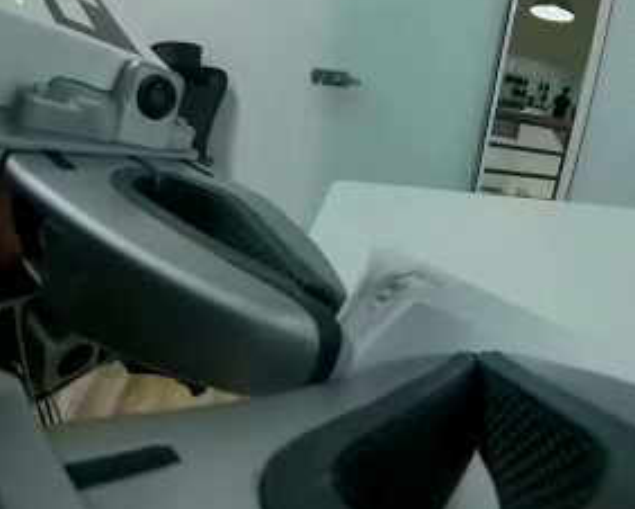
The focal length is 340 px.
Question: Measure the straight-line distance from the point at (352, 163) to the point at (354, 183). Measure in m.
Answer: About 1.260 metres.

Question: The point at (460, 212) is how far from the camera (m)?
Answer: About 0.400 metres.

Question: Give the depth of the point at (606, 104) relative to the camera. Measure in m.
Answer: About 0.559 metres.

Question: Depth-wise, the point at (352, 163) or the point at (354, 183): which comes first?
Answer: The point at (354, 183).

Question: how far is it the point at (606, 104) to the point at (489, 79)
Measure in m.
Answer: About 0.966 metres.

